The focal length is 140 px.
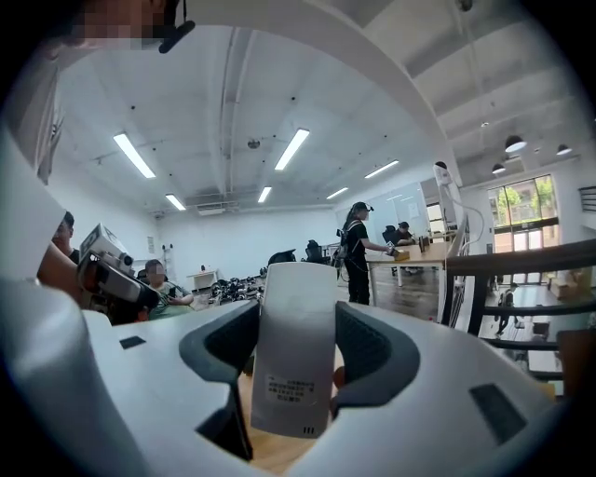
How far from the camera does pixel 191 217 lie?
15.169 ft

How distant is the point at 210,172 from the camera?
332.5 cm

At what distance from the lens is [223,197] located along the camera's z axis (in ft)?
15.315

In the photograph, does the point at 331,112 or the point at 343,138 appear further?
the point at 343,138

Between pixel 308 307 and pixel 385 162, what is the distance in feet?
19.540

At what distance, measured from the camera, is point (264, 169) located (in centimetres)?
415.3

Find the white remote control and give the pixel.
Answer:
(293, 374)

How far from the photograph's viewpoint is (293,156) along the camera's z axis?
3811 mm

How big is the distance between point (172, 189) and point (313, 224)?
563.8 centimetres

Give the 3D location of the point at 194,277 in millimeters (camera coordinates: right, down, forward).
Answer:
(-3881, 1541, 4394)

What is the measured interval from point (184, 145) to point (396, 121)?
500.8 cm

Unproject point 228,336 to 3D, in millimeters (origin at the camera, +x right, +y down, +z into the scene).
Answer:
(-37, 54, 60)

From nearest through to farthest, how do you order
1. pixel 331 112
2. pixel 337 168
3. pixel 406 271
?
pixel 331 112, pixel 406 271, pixel 337 168

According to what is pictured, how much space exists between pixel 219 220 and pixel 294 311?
592.5 centimetres

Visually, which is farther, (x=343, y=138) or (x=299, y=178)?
(x=299, y=178)

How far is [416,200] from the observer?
147.31 inches

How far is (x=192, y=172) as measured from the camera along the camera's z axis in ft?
9.952

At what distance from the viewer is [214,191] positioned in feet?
14.271
